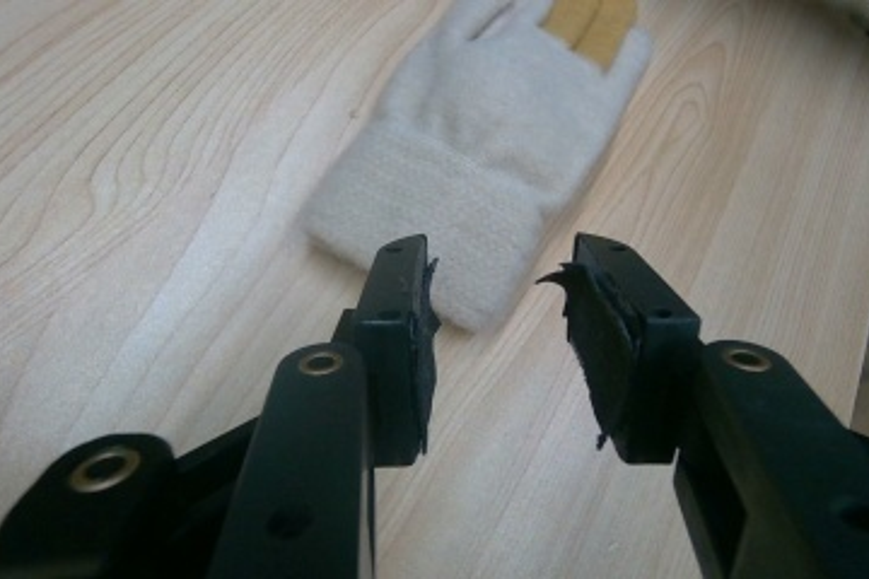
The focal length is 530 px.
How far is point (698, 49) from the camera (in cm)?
27.3
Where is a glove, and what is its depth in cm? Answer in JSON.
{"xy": [467, 162], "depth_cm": 18.4}
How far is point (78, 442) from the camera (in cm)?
14.5
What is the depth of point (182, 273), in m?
0.17
